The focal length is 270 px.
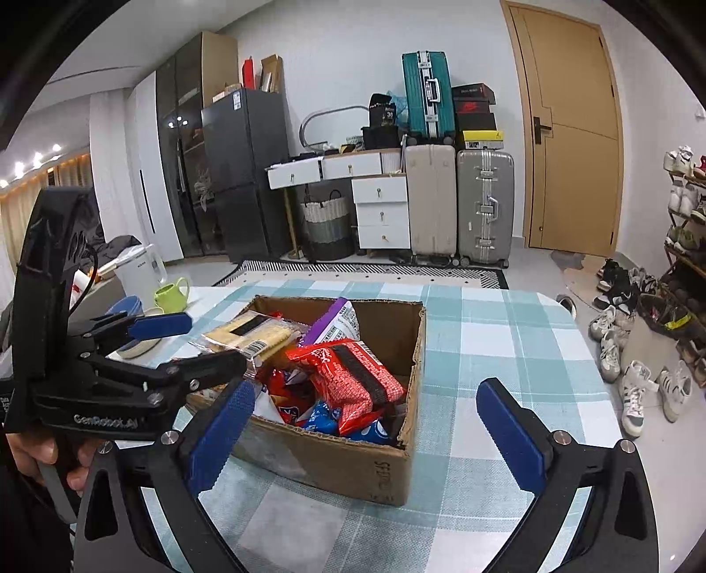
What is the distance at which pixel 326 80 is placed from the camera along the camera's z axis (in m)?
1.570

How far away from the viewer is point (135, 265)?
2.159 ft

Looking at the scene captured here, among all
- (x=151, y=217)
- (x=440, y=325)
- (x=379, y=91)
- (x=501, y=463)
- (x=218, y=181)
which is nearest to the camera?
(x=501, y=463)

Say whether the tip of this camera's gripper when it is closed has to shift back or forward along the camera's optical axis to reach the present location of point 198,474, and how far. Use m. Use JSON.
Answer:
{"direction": "back", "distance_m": 0.074}

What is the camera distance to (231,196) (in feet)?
6.069

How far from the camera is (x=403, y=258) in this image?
180.9 cm

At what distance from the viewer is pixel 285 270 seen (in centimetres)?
189.5

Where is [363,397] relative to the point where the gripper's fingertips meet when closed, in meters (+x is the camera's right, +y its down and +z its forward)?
(-0.003, 0.020, 0.031)

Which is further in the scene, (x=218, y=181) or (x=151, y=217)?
(x=151, y=217)

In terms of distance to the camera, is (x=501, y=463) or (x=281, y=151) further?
(x=281, y=151)

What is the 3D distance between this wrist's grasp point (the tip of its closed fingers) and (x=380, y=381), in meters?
0.043

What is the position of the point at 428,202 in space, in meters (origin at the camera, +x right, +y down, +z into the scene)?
(0.380, -0.631, 1.552)

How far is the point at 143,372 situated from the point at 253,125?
2117mm

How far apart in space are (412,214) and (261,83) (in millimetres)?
1773

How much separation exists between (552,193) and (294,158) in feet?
6.523

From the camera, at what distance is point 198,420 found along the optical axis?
0.230 ft

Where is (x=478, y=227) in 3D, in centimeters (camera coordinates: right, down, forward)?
(68.1, -47.7, 150.8)

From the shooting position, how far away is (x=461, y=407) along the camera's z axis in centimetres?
26.3

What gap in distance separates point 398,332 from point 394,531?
0.186 meters

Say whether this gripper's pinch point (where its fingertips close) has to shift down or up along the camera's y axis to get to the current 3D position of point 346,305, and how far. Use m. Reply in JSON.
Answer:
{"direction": "up", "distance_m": 0.037}

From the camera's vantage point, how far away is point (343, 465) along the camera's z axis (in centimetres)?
14.6

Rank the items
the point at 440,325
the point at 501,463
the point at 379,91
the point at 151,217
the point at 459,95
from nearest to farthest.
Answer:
1. the point at 501,463
2. the point at 440,325
3. the point at 459,95
4. the point at 379,91
5. the point at 151,217

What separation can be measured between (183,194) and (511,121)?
2.929 meters

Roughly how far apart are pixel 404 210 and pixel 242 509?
1691mm

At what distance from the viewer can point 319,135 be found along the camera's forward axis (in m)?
1.830

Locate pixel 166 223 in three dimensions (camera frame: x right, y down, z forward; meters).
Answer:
(-2.164, -0.887, 2.236)

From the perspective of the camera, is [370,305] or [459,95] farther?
[459,95]
